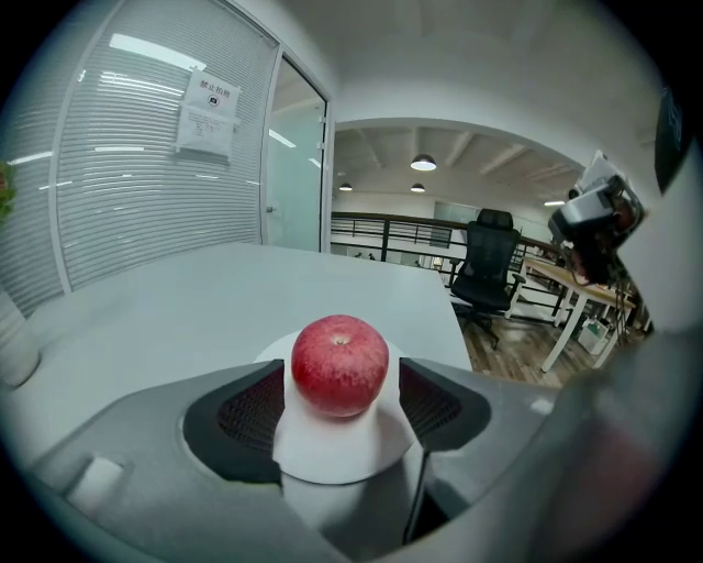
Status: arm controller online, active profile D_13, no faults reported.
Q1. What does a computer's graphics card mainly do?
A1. It processes and renders images for showing on a display.

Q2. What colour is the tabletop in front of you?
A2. The tabletop is white.

Q3. Is it the spot at (x=267, y=156) or the apple @ (x=338, y=366) that's farther from the camera? Reply in plain English.
A3. I think the spot at (x=267, y=156).

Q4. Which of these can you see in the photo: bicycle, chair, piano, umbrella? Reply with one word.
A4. Chair

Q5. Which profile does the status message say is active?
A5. Profile D_13

Q6. Would you say the spot at (x=320, y=175) or the spot at (x=286, y=155) is farther from the camera? Reply in plain English.
A6. Probably the spot at (x=320, y=175).

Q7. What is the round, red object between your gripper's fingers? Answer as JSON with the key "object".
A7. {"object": "apple"}

